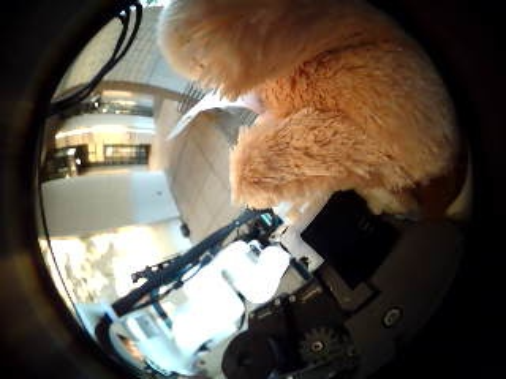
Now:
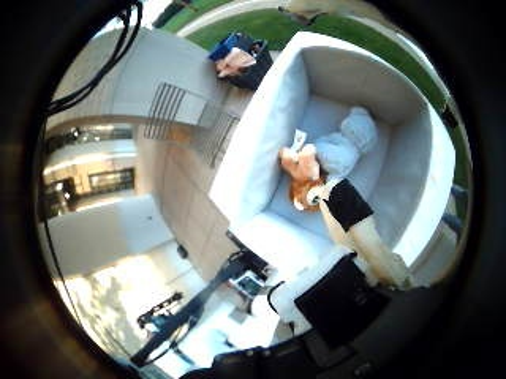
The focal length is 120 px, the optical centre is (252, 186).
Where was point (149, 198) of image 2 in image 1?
[161, 174]
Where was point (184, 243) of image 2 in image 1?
[188, 222]
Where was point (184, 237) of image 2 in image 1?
[190, 215]
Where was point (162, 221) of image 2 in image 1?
[170, 198]
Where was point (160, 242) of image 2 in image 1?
[165, 217]
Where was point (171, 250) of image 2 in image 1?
[174, 227]
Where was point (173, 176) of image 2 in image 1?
[190, 155]
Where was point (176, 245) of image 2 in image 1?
[180, 223]
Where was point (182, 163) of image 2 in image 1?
[202, 144]
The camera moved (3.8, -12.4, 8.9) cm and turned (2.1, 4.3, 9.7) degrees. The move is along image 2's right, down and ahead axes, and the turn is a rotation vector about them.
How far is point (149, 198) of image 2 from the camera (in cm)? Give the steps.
Same point in image 1: (161, 174)
Lens distortion: too large to triangulate
Estimated depth ≈ 327.9 cm
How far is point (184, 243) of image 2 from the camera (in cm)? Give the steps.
Same point in image 1: (188, 222)
Lens distortion: too large to triangulate
Estimated depth ≈ 252.4 cm
